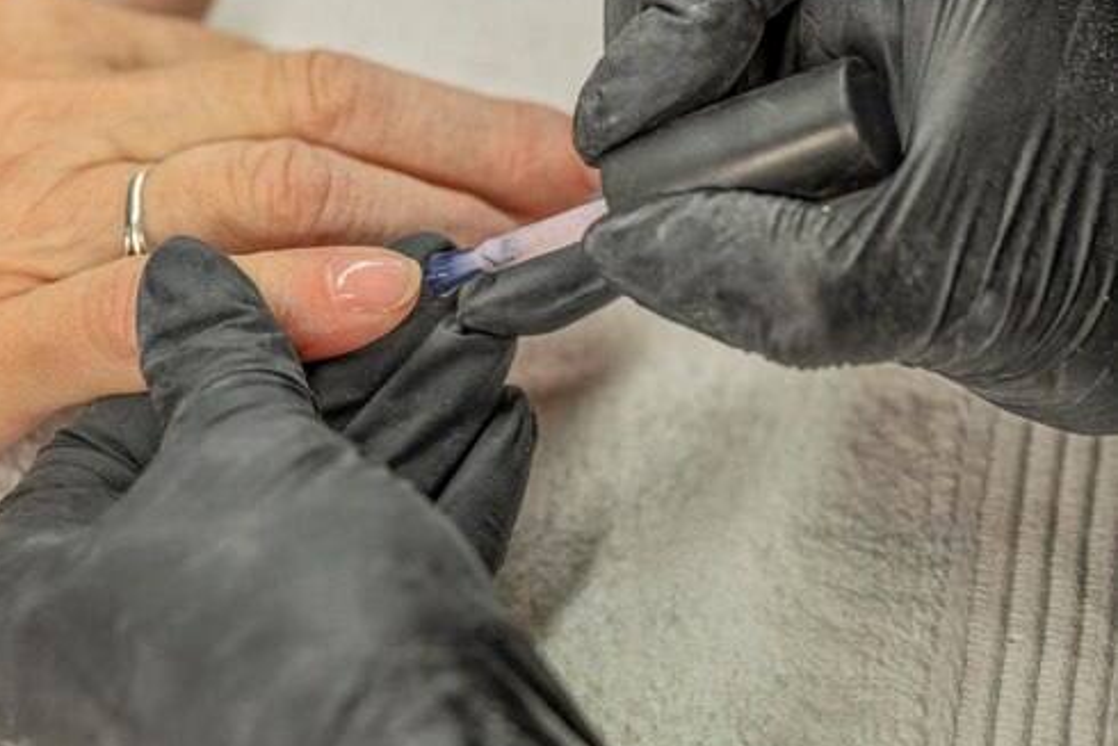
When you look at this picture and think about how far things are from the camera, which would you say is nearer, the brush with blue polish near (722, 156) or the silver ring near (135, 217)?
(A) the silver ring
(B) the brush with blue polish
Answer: B
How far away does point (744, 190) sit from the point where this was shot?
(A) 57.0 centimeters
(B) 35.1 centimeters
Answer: B
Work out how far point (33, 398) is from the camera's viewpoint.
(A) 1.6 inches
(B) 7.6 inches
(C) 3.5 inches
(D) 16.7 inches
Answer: D
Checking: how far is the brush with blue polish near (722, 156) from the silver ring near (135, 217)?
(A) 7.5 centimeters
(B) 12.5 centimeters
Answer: B
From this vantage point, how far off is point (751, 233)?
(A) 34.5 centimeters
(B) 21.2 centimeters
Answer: A
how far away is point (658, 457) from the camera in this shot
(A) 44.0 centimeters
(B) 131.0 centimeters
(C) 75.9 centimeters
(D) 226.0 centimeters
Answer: A
